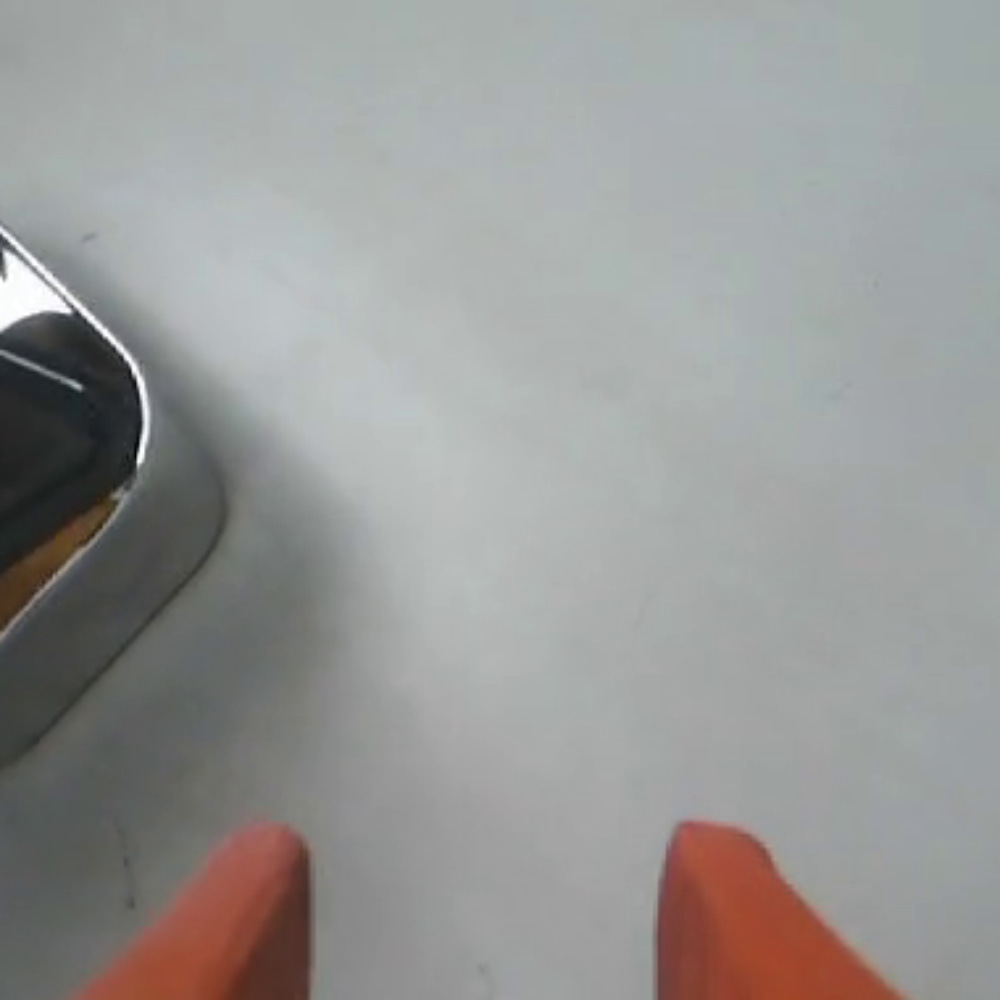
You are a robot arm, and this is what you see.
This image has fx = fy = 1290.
Projected onto the approach axis, the distance from the fingertips to the box @ [114, 614] comes to 254 millimeters.
To grasp the box @ [114, 614], the jaws have to slide left.
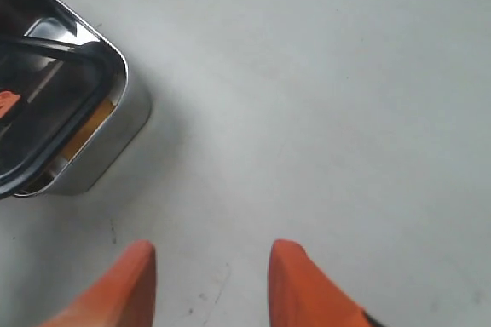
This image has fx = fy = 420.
Projected onto the approach axis, the distance from the fingertips to the lid @ [6, 117] comes to 240 millimeters.
To grasp the lid @ [6, 117], the jaws have to slide left.
